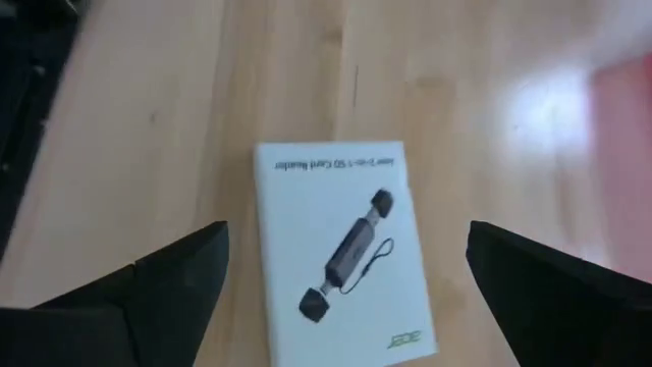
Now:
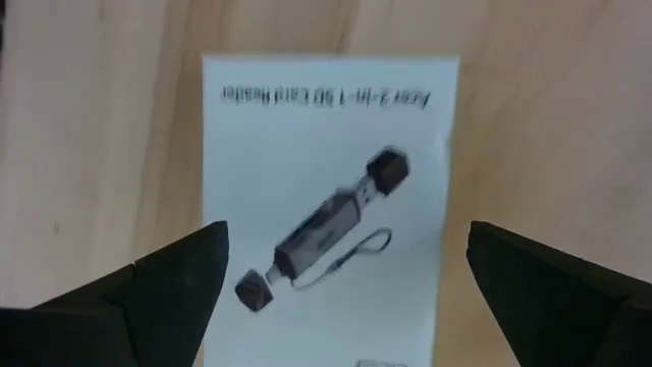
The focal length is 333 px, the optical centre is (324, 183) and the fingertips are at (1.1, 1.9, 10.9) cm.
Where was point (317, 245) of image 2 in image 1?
[352, 258]
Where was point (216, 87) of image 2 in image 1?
[270, 162]
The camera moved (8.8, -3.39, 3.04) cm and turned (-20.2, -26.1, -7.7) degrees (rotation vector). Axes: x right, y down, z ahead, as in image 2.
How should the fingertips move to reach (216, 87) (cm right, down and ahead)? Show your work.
In image 1: (270, 162)
Lens distortion: small
With the camera's turn undone = (270, 162) rotated by (20.2, 26.1, 7.7) degrees = (441, 34)
Disparity in x = 441 - 216 = 225 px
Pixels from centre = 441 - 324 = 117 px
Depth = (focal length · move right - pixels from centre · move ahead) / disparity = (333 · 8.8 - 117 · 3.04) / 225 = (2930.4 - 355.68) / 225 = 2574.72 / 225 = 11.4 cm
Right of the camera = (x - centre x) · depth / focal length = (216 - 324) · 11.4 / 333 = -3.7 cm
Down from the camera = (y - centre y) · depth / focal length = (87 - 183) · 11.4 / 333 = -3.3 cm
Offset = (right, down, depth) - fingertips = (-3.7, -3.3, 11.4) - (1.1, 1.9, 10.9) = (-4.8, -5.2, 0.5) cm
Would the fingertips close on that exact spot? no
